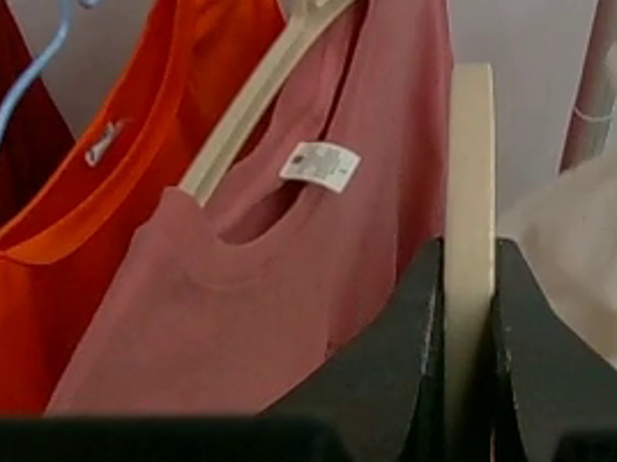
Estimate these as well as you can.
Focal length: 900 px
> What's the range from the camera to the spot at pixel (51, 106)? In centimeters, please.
67.2 cm
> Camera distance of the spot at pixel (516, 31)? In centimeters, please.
69.2 cm
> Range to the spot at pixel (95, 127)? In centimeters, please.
44.6 cm
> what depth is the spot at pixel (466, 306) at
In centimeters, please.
11.1 cm
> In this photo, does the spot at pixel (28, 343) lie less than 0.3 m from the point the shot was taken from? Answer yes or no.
No
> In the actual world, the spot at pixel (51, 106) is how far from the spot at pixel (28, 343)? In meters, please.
0.321 m
